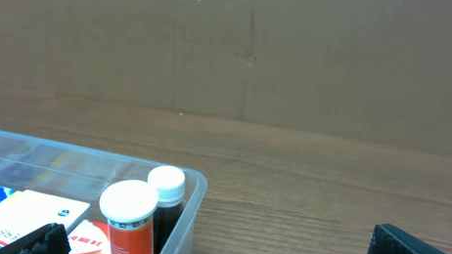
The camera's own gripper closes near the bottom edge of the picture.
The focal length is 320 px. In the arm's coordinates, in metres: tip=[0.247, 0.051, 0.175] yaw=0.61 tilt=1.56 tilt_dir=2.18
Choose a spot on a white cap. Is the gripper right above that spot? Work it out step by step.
White cap: pixel (165, 177)
Where the gripper would land: below the picture
Offset right in the picture ≈ -0.036 m
Offset up in the picture ≈ 0.140 m
Picture right, in the arm's axes = (cos(yaw), sin(yaw)) = (cos(0.61), sin(0.61)) = (0.820, 0.573)
Picture up, in the arm's axes = (-sin(yaw), cos(yaw)) = (-0.573, 0.820)
Move = offset right × picture right + offset up × picture up = -0.036 × (0.820, 0.573) + 0.140 × (-0.573, 0.820) = (-0.110, 0.094) m
Goal = tip + move = (0.247, 0.051) + (-0.110, 0.094) = (0.137, 0.145) m
Distance to move = √((-0.110)² + 0.094²) = 0.145 m
Lined up (within 0.02 m)? 0.145 ≥ 0.02, so no
